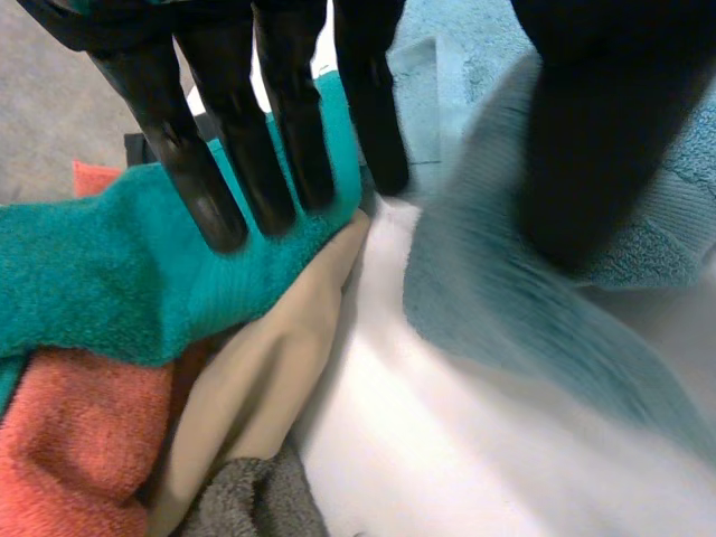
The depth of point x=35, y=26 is 56.9 cm.
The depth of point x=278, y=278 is 24.0 cm.
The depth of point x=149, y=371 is 21.8 cm.
